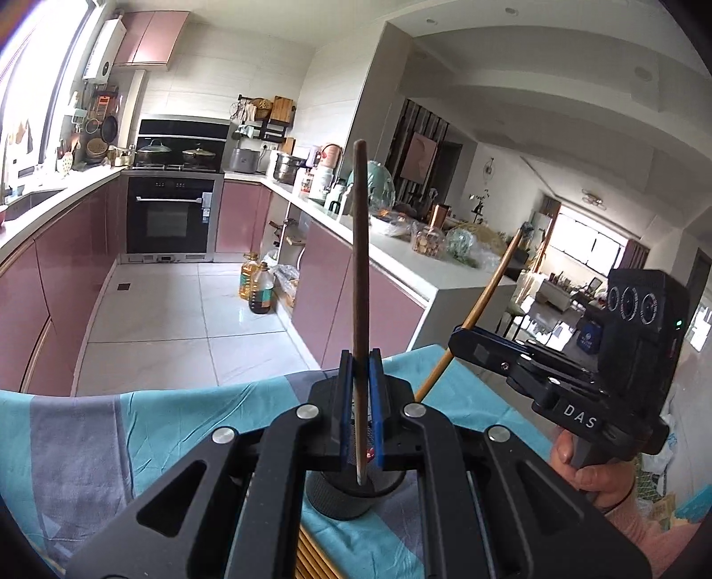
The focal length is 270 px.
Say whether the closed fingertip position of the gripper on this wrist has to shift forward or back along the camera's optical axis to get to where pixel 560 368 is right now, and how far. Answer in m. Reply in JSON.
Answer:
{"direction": "forward", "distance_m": 0.044}

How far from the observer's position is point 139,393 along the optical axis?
0.897ft

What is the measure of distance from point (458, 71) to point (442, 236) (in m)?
2.214

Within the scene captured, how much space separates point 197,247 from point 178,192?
52.4 cm

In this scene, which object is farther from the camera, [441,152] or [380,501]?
[441,152]

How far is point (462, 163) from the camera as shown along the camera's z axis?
3.997m

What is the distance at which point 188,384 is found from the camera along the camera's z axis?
3.558 ft

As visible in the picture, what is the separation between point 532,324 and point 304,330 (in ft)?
12.035

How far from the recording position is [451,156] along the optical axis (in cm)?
384.0

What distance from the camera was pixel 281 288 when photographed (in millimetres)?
1749

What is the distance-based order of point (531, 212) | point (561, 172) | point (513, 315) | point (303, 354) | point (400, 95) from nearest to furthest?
point (303, 354)
point (513, 315)
point (400, 95)
point (561, 172)
point (531, 212)

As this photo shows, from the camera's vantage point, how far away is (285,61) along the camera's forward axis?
1.992 meters

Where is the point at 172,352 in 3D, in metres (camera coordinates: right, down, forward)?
(-1.007, 0.349, 1.208)

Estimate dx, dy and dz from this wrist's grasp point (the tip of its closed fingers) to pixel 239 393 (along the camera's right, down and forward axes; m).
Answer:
(-0.172, 0.118, 0.219)

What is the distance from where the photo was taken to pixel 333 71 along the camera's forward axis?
5.778 feet

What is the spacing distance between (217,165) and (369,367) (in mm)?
2551

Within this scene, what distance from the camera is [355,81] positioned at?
59.67 inches

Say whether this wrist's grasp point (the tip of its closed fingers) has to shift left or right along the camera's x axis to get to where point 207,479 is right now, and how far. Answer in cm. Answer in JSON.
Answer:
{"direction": "left", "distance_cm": 3.9}

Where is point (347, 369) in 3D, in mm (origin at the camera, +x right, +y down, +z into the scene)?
(-4, 33, 109)

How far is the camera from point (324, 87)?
73.70 inches

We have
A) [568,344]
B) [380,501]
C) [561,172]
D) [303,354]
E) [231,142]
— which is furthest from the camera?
[561,172]

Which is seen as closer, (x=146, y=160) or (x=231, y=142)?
(x=146, y=160)

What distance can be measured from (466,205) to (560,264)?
2.898m

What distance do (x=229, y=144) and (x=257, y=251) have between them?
1.120m

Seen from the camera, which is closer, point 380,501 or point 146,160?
point 380,501

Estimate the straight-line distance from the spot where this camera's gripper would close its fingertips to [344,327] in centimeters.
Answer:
98.8

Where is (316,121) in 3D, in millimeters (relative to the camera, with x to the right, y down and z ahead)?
(-347, -1385, 1967)
